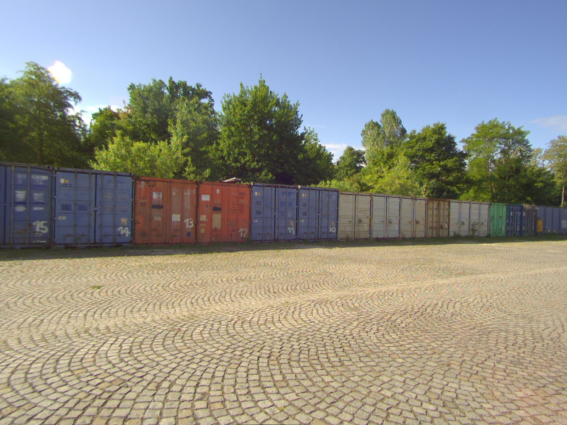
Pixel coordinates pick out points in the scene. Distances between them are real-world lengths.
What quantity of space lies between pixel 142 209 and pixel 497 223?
26.0m

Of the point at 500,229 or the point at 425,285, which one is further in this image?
the point at 500,229

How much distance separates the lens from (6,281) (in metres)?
6.37

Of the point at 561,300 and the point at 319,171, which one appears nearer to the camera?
the point at 561,300

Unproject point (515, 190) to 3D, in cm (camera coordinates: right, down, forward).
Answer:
(3470, -311, 5388)

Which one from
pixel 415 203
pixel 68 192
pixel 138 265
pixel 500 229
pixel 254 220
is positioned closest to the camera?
pixel 138 265

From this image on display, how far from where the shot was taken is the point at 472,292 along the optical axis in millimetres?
7043

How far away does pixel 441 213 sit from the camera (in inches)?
919

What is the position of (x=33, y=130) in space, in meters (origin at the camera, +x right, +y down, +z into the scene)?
(-22.96, -7.20, 31.02)

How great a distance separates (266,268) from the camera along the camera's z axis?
28.8 ft

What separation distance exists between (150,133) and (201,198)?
17.9 m

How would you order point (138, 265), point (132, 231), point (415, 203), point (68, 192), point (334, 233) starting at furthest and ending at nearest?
point (415, 203) → point (334, 233) → point (132, 231) → point (68, 192) → point (138, 265)

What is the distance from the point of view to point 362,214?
19347 mm

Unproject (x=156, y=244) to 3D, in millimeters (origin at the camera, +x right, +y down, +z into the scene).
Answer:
(-4770, 1170, 12833)

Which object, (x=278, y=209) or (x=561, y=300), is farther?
(x=278, y=209)

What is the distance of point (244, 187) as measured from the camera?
15183 millimetres

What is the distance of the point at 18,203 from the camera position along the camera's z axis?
10741 mm

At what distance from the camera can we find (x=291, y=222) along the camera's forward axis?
1660 centimetres

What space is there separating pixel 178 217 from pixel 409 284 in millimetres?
9139

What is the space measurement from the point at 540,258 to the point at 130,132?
28332 millimetres

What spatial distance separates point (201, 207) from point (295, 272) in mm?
6909

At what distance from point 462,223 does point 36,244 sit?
24.8 metres

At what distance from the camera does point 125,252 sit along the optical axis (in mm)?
10594
